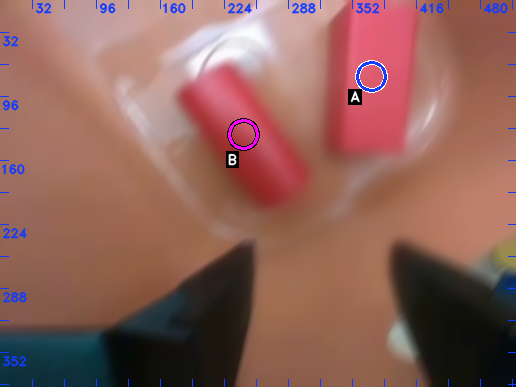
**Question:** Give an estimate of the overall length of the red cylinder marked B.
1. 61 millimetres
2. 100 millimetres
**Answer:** 1

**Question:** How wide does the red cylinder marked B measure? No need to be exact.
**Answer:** 27 millimetres.

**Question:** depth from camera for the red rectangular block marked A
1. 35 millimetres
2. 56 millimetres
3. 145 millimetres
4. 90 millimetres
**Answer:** 3

